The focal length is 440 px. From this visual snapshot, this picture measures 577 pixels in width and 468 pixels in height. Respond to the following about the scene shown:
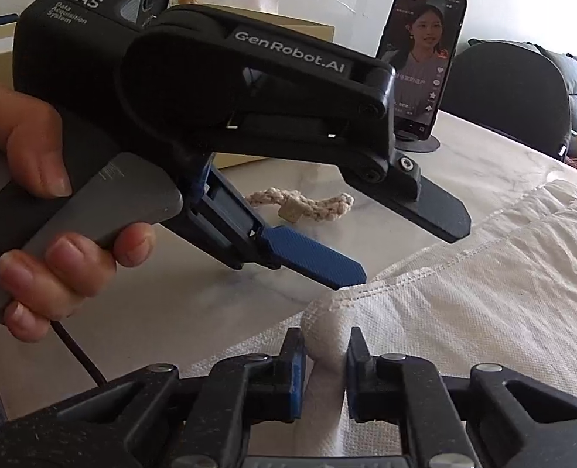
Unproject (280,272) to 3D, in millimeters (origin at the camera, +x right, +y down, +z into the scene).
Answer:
(-5, 22, 250)

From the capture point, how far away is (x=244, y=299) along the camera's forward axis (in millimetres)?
227

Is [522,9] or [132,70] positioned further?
[522,9]

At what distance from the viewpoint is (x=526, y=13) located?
1.537 m

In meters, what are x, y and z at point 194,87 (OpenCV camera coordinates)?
(-0.030, -0.046, 0.132)

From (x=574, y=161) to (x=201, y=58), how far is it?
1288mm

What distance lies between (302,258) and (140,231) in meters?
0.094

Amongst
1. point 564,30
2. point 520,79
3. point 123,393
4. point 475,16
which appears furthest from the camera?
point 564,30

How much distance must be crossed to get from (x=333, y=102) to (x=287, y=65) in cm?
1.8

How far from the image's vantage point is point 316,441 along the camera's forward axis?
0.124 metres

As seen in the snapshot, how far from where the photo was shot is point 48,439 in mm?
59

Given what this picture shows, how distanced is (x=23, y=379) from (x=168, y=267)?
0.106 meters

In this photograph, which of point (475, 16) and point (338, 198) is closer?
point (338, 198)

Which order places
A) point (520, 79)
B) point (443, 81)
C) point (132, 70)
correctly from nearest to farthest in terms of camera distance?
point (132, 70)
point (443, 81)
point (520, 79)

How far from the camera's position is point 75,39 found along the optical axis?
127 mm

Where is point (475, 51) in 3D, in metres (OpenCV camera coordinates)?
(0.542, -0.543, 1.128)

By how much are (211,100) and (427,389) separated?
0.106 meters

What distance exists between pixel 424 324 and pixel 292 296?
0.270ft

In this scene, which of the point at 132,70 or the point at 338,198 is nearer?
the point at 132,70

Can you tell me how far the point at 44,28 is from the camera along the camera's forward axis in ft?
0.408

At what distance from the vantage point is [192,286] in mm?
233

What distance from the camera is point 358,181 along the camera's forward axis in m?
0.152

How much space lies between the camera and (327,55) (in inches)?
4.79
